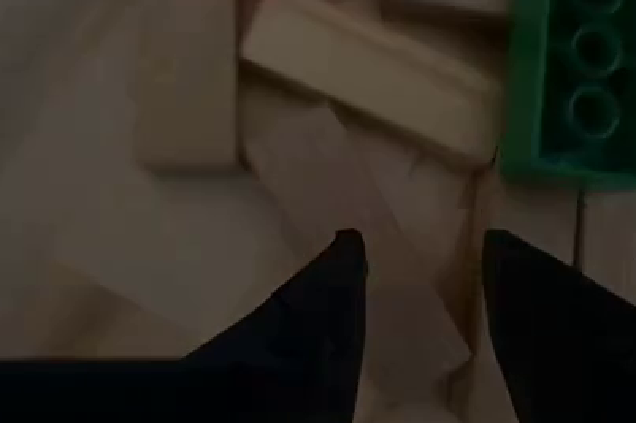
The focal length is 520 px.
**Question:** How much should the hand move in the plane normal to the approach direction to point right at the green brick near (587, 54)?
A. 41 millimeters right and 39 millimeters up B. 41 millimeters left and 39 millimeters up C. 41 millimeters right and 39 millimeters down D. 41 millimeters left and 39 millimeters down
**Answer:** A

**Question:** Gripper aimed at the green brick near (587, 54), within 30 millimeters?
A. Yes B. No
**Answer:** B

